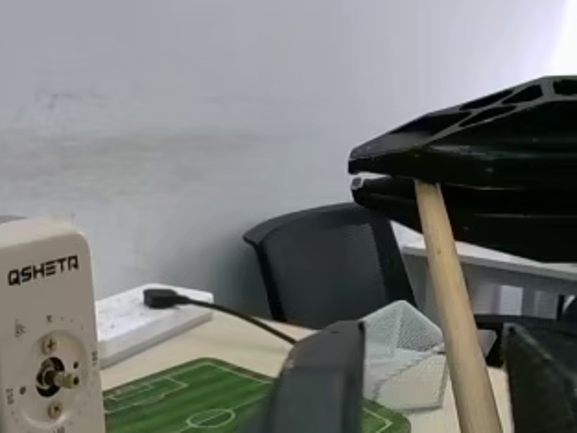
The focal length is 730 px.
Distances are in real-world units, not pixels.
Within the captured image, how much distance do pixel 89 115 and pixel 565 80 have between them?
735 millimetres

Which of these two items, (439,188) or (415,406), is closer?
(439,188)

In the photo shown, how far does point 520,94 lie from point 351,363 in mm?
95

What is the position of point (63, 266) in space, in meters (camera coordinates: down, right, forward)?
(0.020, -0.086, 0.291)

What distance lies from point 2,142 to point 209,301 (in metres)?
0.260

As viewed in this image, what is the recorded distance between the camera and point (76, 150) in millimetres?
822

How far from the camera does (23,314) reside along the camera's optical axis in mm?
272

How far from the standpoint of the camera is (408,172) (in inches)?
5.75

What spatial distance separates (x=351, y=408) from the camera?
0.240ft

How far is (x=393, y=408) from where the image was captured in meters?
0.585

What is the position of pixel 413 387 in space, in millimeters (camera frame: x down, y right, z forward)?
(143, 102, 593)

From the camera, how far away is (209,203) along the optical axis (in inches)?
39.09

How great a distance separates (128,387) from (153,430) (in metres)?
0.102

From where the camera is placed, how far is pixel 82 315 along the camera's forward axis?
0.984 feet

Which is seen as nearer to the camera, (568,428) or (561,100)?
(568,428)

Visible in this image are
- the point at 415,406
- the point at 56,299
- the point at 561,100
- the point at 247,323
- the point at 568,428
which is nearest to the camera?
the point at 568,428

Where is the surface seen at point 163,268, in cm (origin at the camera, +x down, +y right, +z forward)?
(6.6, -15.7, 93.2)

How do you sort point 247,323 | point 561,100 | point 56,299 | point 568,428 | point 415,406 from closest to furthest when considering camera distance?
point 568,428
point 561,100
point 56,299
point 415,406
point 247,323

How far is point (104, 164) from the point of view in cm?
85.3

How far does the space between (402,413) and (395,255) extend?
2.564 ft

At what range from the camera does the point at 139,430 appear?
1.777ft

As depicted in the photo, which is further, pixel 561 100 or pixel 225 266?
pixel 225 266

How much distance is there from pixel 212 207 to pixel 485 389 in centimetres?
92.1
